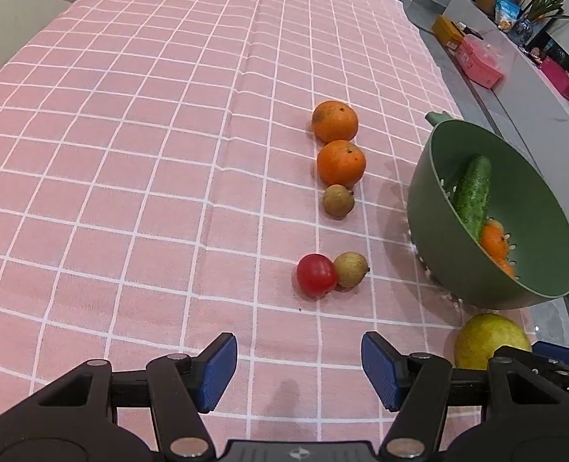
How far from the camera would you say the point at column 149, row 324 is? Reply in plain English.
The distance between the camera and the point at column 149, row 324 comes out to 8.7 inches.
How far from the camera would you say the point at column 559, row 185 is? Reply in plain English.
The distance between the camera and the point at column 559, row 185 comes out to 51.7 inches.
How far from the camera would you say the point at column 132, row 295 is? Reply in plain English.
The distance between the camera and the point at column 132, row 295 comes out to 9.0 inches.
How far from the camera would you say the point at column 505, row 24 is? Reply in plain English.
The distance between the camera and the point at column 505, row 24 comes out to 66.7 inches.
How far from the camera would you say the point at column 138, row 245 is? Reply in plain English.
The distance between the camera and the point at column 138, row 245 comes out to 9.8 inches.
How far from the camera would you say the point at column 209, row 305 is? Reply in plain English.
The distance between the camera and the point at column 209, row 305 comes out to 9.5 inches.
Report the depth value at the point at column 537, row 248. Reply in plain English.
The camera is separated from the point at column 537, row 248 by 13.0 inches.
